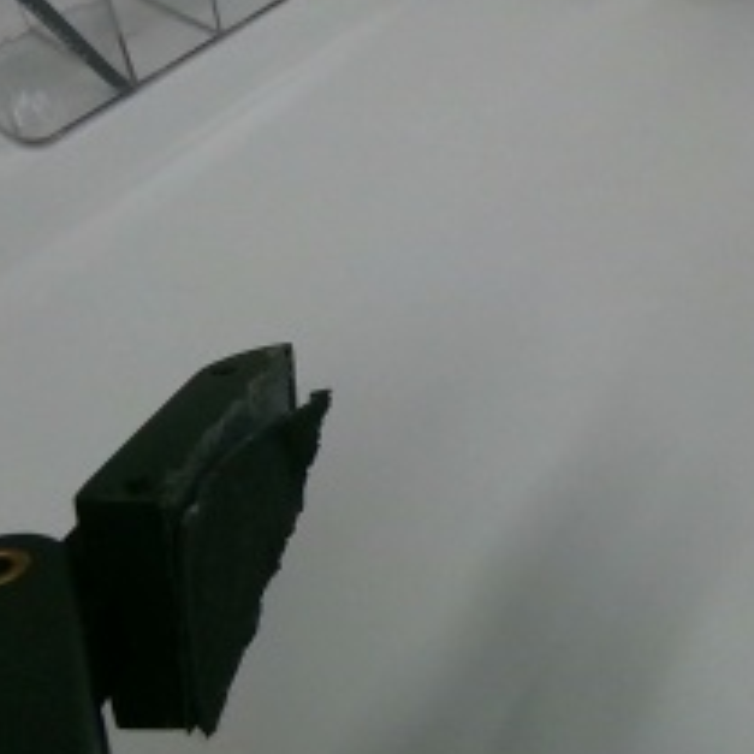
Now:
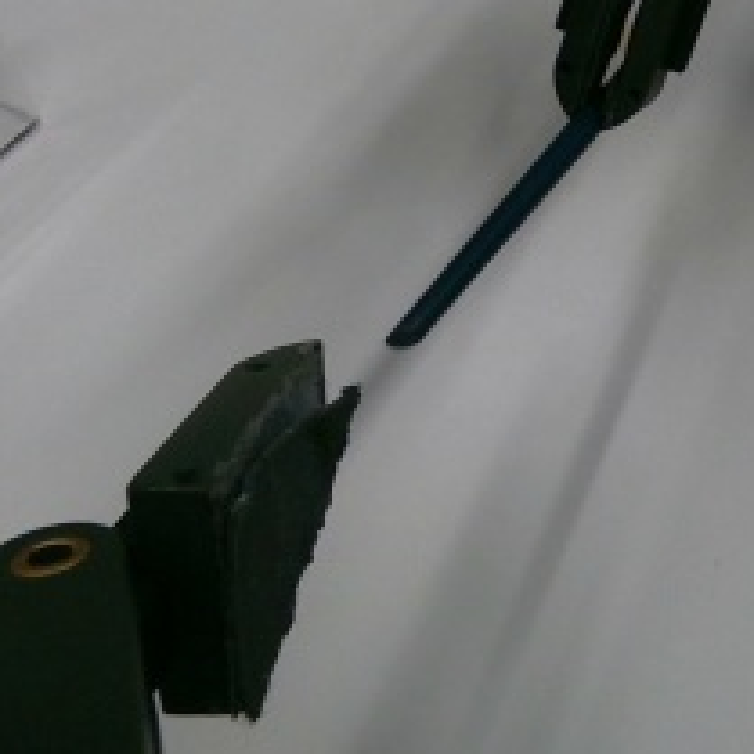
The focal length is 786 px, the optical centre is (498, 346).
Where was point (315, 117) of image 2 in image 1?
[523, 24]
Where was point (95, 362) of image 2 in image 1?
[323, 179]
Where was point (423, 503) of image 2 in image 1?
[596, 330]
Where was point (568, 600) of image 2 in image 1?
[719, 427]
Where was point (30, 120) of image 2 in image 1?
out of view
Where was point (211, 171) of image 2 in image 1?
[430, 53]
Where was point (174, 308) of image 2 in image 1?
[392, 149]
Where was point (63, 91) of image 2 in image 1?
out of view
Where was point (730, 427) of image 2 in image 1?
out of view
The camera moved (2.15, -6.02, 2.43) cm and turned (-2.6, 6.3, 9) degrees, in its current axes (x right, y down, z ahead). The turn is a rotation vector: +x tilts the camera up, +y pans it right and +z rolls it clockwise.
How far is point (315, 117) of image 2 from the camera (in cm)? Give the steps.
In image 1: (523, 24)
Lens distortion: small
Without the rotation = (523, 24) rotated by (2.6, -6.3, -9) degrees = (381, -14)
Disparity in y = -14 - 117 = -131 px
Pixels from centre = -14 - 346 = -360 px
Depth = (focal length × move down - pixels from centre × move ahead) / disparity = (786 × (-6.02) - (-360) × 2.43) / (-131) = (-4731.72 - (-874.8)) / (-131) = -3856.92 / (-131) = 29.4 cm
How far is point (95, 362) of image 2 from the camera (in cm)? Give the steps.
In image 1: (323, 179)
Lens distortion: small
Without the rotation = (323, 179) rotated by (2.6, -6.3, -9) degrees = (199, 173)
Disparity in y = 173 - 362 = -189 px
Pixels from centre = 173 - 346 = -173 px
Depth = (focal length × move down - pixels from centre × move ahead) / disparity = (786 × (-6.02) - (-173) × 2.43) / (-189) = (-4731.72 - (-420.39)) / (-189) = -4311.33 / (-189) = 22.8 cm
